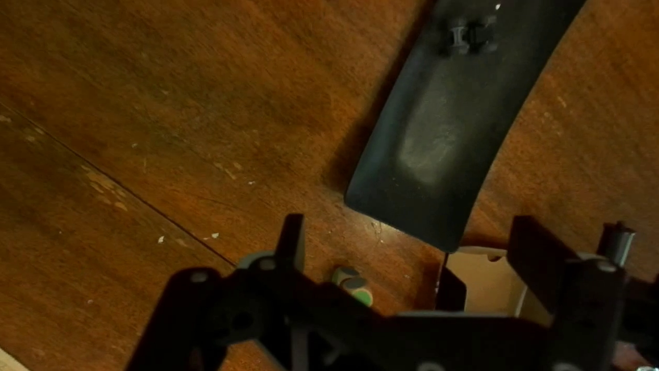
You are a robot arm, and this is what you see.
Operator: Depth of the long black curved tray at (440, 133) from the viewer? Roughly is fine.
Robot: ~29 cm.
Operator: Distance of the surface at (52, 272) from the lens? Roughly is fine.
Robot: ~28 cm.
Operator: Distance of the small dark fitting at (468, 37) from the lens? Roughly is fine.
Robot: ~28 cm.
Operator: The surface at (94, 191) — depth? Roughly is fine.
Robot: ~28 cm.
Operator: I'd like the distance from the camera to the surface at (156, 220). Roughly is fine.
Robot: ~29 cm.
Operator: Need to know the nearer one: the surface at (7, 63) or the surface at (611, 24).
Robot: The surface at (7, 63).
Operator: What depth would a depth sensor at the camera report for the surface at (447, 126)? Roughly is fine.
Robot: ~29 cm.
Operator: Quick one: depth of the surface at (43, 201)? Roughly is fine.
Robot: ~27 cm.
